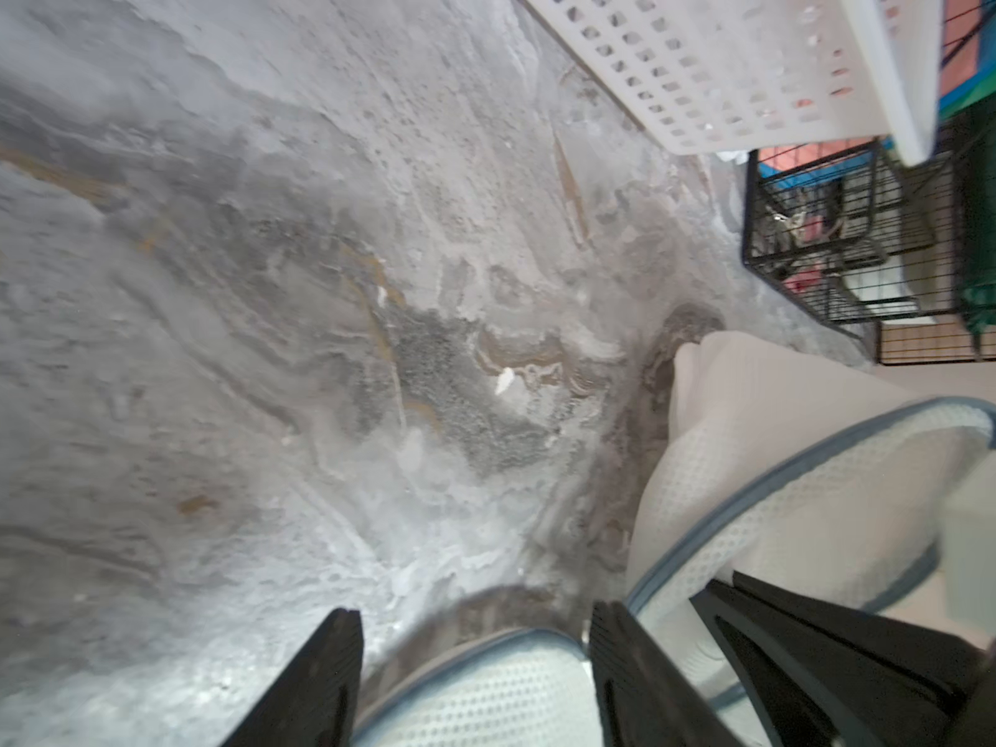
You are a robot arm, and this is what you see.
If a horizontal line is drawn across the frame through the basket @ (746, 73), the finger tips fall below it.
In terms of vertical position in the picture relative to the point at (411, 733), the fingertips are further up.
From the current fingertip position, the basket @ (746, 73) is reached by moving 10.7 centimetres to the right, 11.5 centimetres up and 13.6 centimetres forward.
